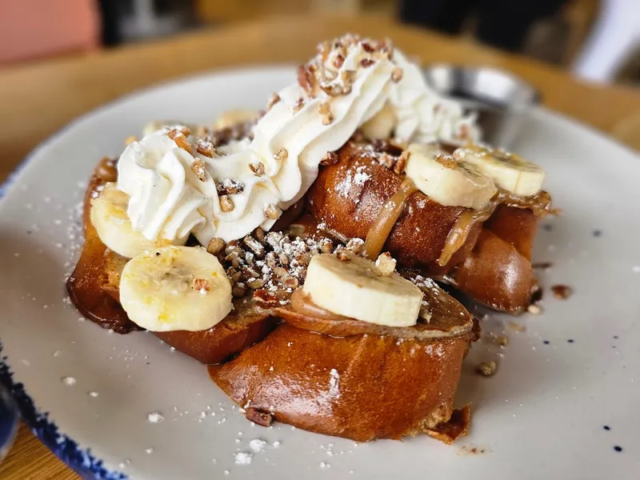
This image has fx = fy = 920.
Given the thick brioche slice near x=358, y=374 and the metal sauce cup near x=486, y=98, return the one farther from the camera.

the metal sauce cup

Let me know the depth of the whipped cream swirl near x=281, y=144.

304mm

